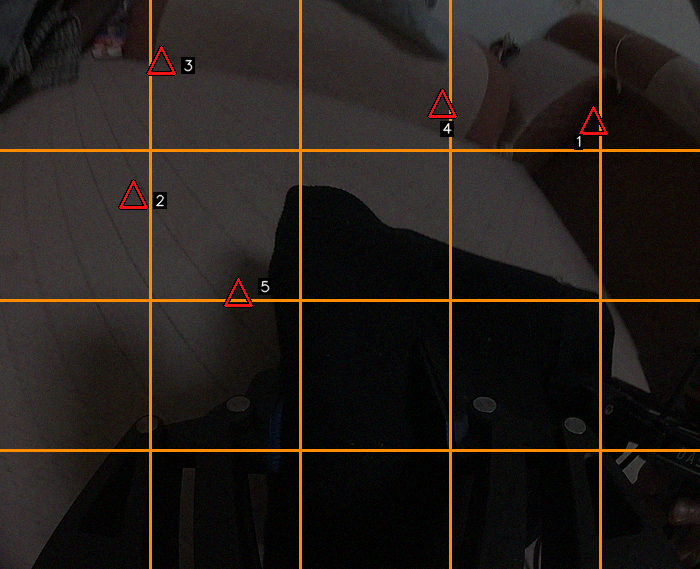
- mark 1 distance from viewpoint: 50.8 centimeters
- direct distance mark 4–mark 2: 53.8 centimeters
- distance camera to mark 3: 36.8 centimeters
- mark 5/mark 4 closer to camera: mark 5
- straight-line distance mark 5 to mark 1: 81.9 centimeters
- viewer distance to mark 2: 19.1 centimeters
